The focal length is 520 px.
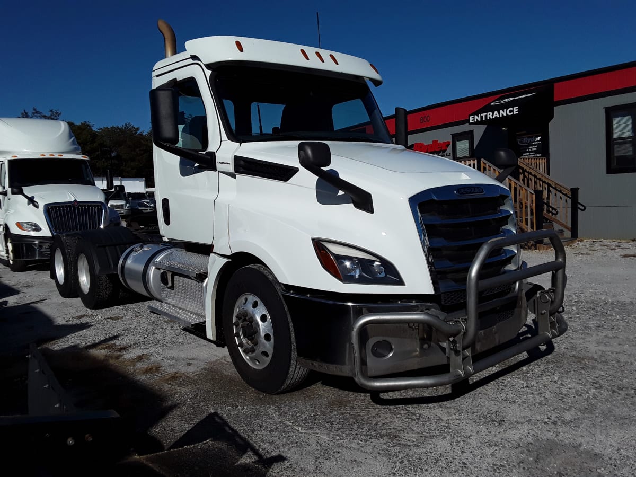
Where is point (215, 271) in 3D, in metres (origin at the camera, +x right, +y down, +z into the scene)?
(-0.83, 0.26, 4.24)

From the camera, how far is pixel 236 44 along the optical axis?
4.43m

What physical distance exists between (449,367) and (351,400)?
1.00 m

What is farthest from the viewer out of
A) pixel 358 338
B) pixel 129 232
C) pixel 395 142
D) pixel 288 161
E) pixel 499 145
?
pixel 499 145

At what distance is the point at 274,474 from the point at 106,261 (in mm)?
4814

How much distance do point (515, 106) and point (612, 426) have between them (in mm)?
13033

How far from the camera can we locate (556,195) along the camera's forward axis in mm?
14883

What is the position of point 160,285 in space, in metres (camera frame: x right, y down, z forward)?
(-1.69, 0.50, 5.61)

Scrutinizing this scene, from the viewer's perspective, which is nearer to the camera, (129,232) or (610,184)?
(129,232)

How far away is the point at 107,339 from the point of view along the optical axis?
18.7 feet

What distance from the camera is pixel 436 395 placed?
3.94 m

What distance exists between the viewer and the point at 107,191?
12523 mm

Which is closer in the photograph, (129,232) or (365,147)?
(365,147)

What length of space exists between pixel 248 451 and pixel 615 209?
546 inches

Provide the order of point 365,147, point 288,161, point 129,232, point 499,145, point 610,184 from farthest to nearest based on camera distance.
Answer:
1. point 499,145
2. point 610,184
3. point 129,232
4. point 365,147
5. point 288,161

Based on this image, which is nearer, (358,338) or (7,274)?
(358,338)

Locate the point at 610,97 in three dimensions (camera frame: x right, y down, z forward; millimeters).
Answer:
(7766, -3746, 13859)

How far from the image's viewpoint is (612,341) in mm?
5082

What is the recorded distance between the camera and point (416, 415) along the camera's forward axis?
361 cm

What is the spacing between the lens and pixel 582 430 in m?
3.31

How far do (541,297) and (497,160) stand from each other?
1417 mm

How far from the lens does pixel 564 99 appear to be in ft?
48.6

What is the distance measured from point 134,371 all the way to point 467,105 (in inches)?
622
